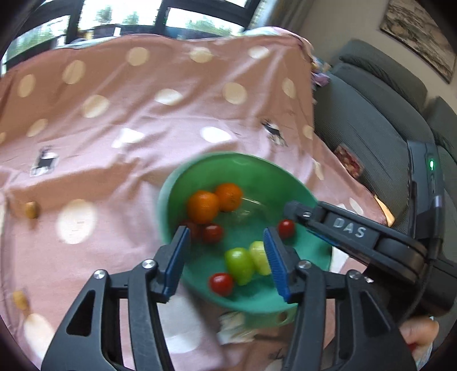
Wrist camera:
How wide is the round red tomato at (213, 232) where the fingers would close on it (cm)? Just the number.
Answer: 2.7
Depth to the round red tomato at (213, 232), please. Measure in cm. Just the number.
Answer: 20.8
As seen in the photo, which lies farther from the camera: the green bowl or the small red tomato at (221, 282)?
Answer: green bowl
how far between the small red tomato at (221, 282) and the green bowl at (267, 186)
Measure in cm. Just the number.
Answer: 15.8
